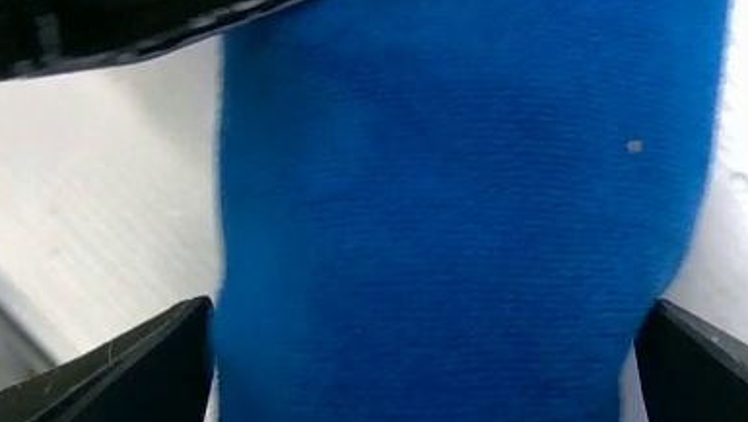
The distance from the gripper fingertips to the blue towel near (465, 140) is what? Answer in cm. Round it. Write numbers in words.
four centimetres
